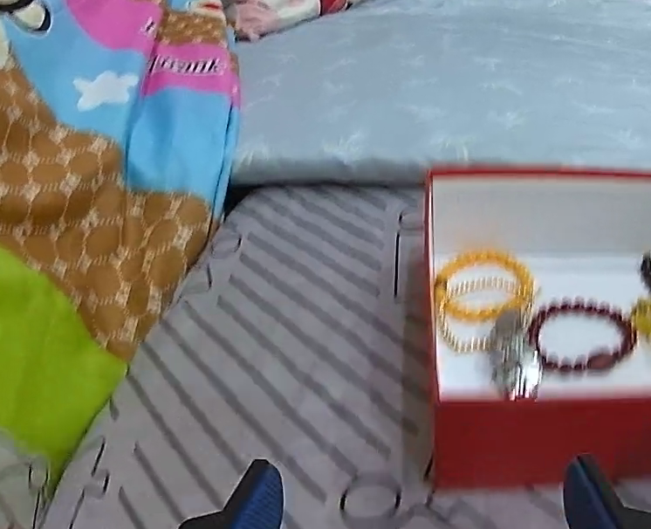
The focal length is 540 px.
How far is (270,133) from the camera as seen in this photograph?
473 mm

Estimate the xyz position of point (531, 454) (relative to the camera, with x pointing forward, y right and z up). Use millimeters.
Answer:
(188, 79, -74)

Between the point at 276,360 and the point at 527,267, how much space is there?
6.71 inches

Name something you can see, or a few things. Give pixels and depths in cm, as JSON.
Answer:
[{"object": "red box", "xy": [647, 431], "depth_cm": 17.3}]

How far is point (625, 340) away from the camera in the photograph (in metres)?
0.264

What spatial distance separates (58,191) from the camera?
355 mm

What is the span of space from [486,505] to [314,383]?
11.0 centimetres

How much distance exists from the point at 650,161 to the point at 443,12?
0.638 metres

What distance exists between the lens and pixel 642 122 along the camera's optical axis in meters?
0.439

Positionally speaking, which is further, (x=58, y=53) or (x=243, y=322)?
(x=58, y=53)

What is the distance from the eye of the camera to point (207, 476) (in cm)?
23.7

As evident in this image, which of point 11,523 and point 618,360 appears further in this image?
point 618,360

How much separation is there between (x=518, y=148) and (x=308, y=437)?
0.283 m

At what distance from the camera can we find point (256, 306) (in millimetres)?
335

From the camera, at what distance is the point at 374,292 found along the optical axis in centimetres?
33.1

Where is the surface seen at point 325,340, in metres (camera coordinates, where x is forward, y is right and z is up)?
(0.302, -0.001, -0.042)

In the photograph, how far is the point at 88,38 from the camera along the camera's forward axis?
0.483 meters

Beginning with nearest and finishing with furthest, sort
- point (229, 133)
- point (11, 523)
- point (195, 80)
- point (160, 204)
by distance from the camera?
point (11, 523)
point (160, 204)
point (229, 133)
point (195, 80)
